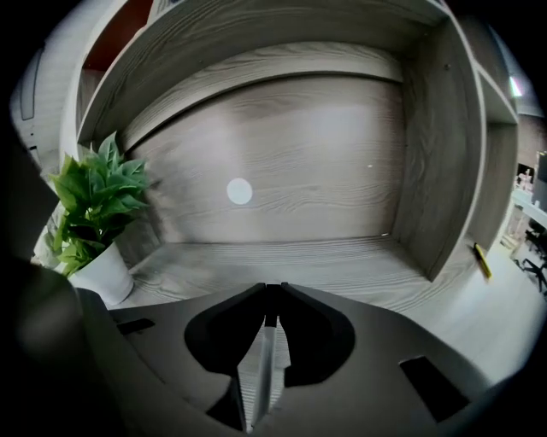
the spot at (362, 210) → the spot at (344, 120) length (m): 0.150
the spot at (362, 210) vs the spot at (245, 235) farther: spot at (245, 235)
the spot at (337, 210) range from camera (m): 0.211
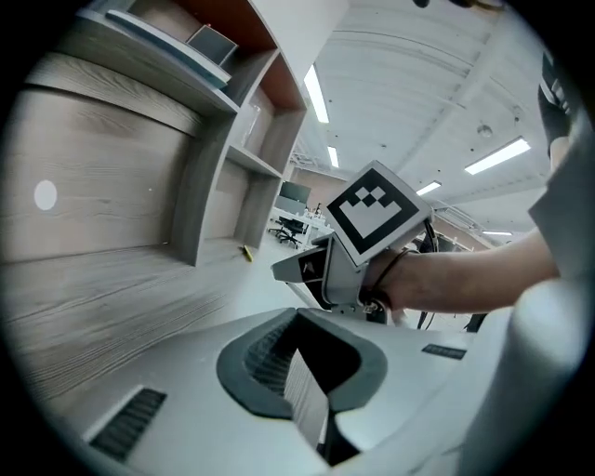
the spot at (386, 266) → the spot at (334, 125) length (m): 3.368
the spot at (213, 207) vs the spot at (273, 286) farther: spot at (213, 207)
the spot at (231, 250) range from camera (m): 0.412
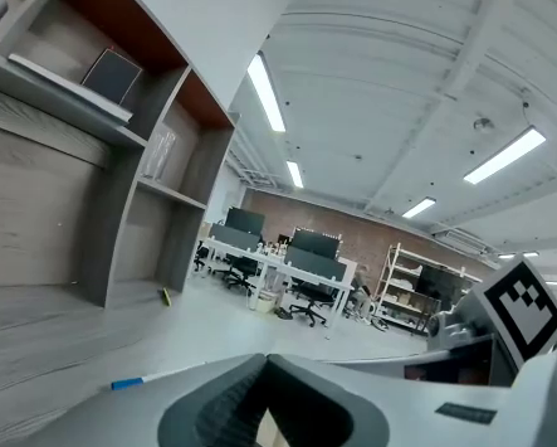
the spot at (198, 176) → the spot at (166, 358) length (m): 0.501
the spot at (118, 266) vs the spot at (272, 266) farther: spot at (272, 266)
the spot at (404, 374) range from camera (m): 0.077
